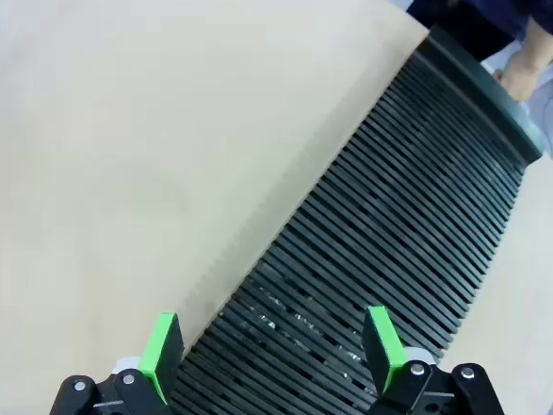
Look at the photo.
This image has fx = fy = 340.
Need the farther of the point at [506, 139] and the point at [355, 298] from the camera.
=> point at [506, 139]
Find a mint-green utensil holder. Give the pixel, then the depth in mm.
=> not visible
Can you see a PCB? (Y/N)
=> N
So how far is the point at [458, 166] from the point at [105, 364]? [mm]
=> 346
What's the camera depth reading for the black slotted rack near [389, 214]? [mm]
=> 264
